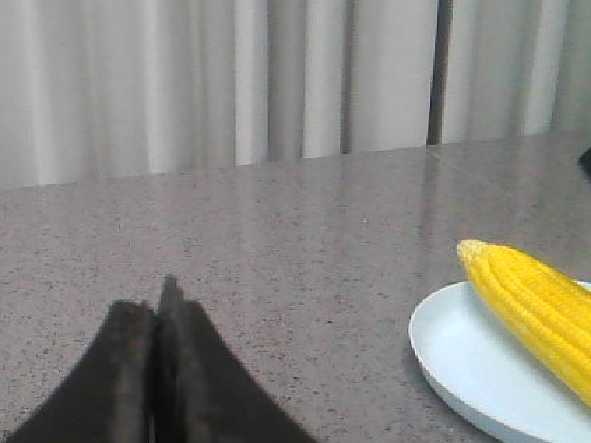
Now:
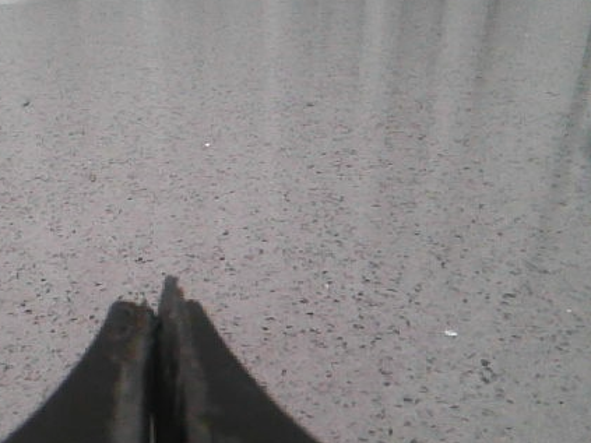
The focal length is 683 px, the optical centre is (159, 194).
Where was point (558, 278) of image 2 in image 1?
out of view
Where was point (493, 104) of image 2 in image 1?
[336, 311]
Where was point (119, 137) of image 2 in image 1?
[28, 378]
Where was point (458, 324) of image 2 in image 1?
out of view
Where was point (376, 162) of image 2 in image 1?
hidden
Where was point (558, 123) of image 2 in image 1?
[384, 333]
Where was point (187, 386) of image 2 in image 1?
on the gripper
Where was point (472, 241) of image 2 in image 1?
out of view
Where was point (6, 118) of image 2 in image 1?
out of view
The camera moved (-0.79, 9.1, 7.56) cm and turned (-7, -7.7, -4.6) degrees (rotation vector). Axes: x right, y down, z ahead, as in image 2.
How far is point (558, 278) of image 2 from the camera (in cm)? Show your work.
In image 1: out of view, so can't triangulate
Depth by eye ~ 25.1 cm
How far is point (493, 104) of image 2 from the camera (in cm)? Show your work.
In image 1: (336, 311)
Lens distortion: small
Corrected for the turn = (336, 311) rotated by (7, 7.7, 4.6) degrees = (428, 248)
Parallax in y = 248 - 104 = 144 px
Pixels from centre = 248 - 194 = 54 px
Depth = (focal length * move down - pixels from centre * move ahead) / parallax = (683 * 9.1 - 54 * 7.56) / 144 = (6215.3 - 408.24) / 144 = 5807.06 / 144 = 40.3 cm
